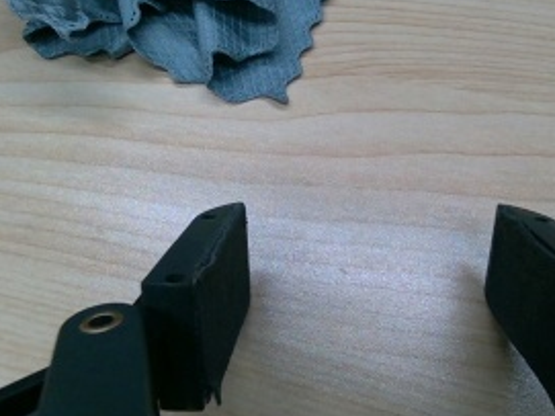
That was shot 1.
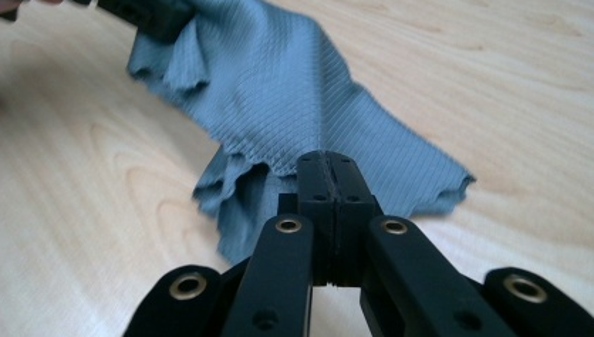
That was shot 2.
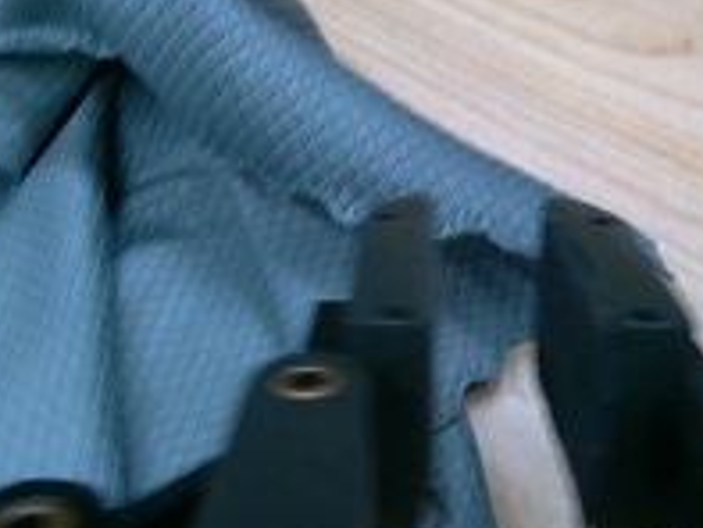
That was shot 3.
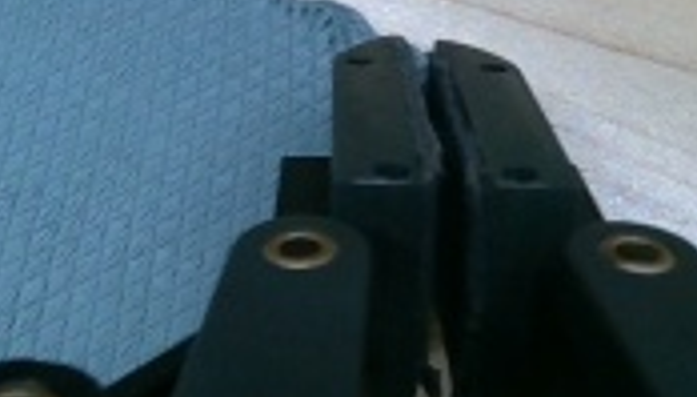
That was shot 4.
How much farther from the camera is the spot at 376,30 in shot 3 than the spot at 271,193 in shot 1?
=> 6.9 centimetres
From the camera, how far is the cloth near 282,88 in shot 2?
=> 14.2 centimetres
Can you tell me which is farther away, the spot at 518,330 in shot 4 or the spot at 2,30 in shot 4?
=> the spot at 2,30 in shot 4
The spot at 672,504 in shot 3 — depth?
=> 7.3 centimetres
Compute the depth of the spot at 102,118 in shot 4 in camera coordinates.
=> 10.1 centimetres
